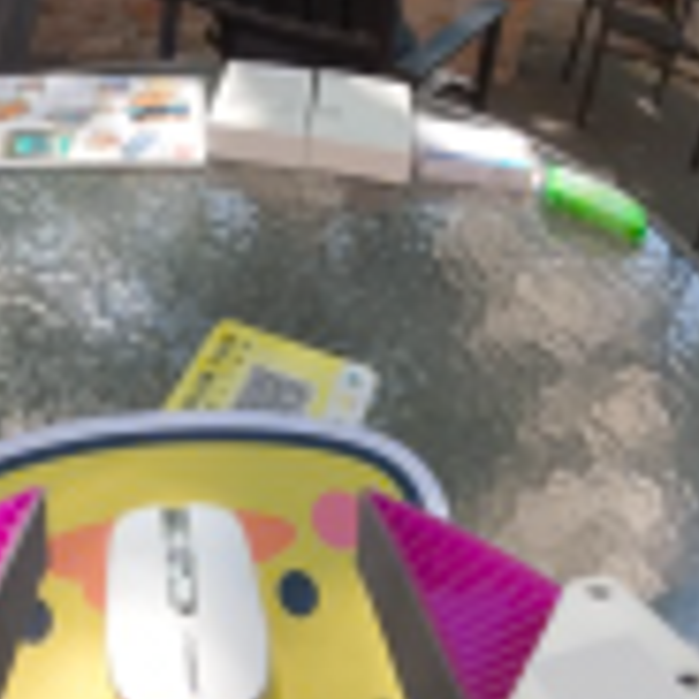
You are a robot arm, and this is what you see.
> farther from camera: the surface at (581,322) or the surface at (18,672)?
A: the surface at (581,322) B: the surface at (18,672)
A
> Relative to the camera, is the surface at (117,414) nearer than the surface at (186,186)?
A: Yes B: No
A
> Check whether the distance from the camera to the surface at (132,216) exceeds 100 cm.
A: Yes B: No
B
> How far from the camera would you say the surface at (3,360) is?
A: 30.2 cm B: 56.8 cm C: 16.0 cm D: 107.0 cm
A
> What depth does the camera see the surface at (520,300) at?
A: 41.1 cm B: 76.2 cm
A
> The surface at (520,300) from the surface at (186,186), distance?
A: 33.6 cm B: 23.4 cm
B
